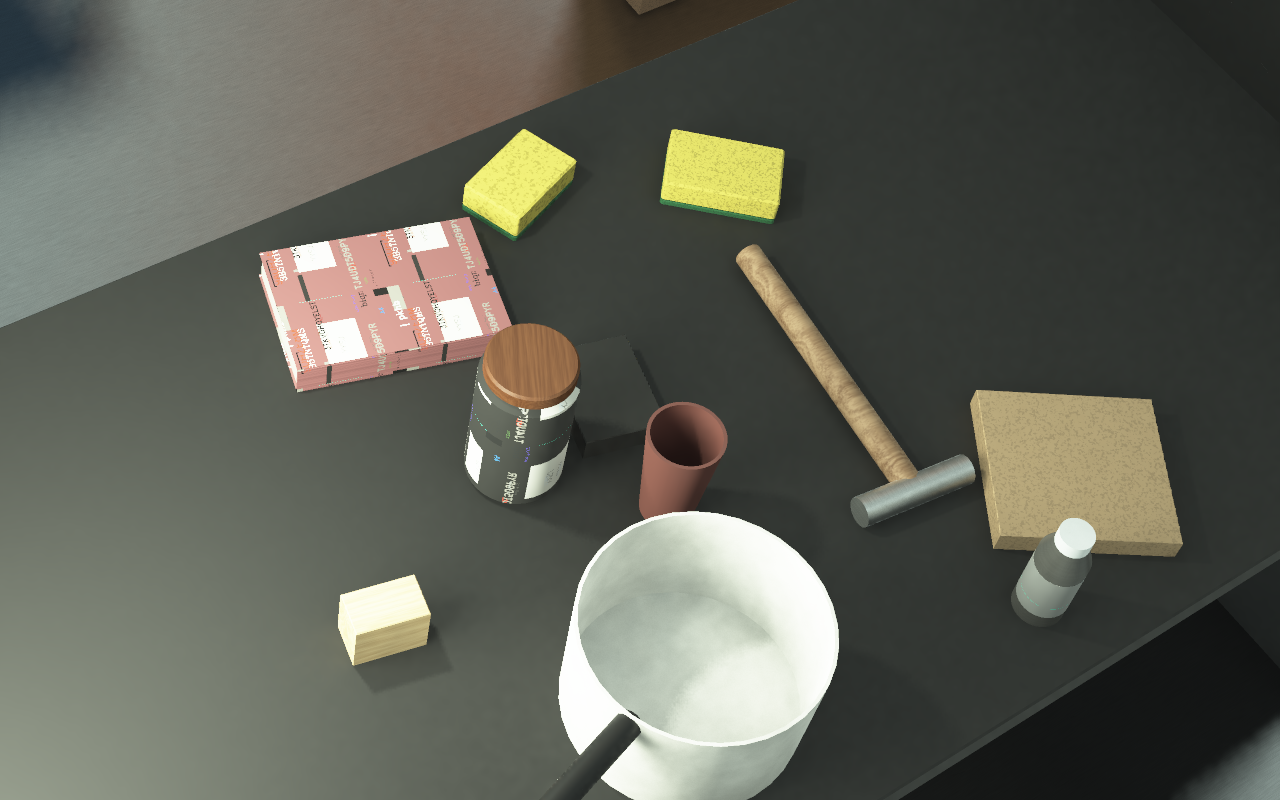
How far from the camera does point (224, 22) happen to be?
9.568ft

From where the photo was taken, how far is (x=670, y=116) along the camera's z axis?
2106 millimetres

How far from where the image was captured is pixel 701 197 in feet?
6.645

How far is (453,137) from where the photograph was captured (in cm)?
286.0

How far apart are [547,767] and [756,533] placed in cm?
23.9

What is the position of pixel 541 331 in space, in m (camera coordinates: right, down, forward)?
(-0.077, -0.054, 1.745)

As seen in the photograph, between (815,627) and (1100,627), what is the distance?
280 mm

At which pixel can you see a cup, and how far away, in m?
(682, 446), 1.817 m

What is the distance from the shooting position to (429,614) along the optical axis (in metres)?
1.696

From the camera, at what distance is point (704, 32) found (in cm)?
304.1

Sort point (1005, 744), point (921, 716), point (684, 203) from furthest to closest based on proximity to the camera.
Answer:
point (1005, 744)
point (684, 203)
point (921, 716)

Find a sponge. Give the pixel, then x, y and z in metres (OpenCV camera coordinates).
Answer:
(722, 176), at (0.075, -0.204, 2.030)

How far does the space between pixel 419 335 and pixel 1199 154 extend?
32.26 inches

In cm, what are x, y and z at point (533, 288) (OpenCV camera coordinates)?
(-9.4, -9.8, 195.9)

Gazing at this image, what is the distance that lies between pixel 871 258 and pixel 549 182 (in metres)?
0.304

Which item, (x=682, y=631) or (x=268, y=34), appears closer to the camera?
(x=682, y=631)

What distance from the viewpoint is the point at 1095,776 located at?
2453 millimetres

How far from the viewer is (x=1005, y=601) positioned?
1.841 m

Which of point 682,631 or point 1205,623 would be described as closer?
point 682,631
